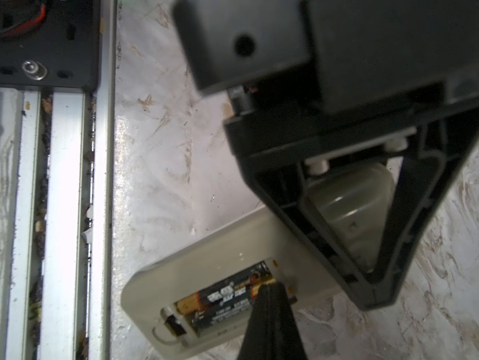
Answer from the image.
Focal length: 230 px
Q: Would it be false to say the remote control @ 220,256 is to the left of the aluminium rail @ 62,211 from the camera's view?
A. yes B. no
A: A
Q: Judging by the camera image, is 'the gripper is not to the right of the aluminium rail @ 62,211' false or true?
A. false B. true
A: A
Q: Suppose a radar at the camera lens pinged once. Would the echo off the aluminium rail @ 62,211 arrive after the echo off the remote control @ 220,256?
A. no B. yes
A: B
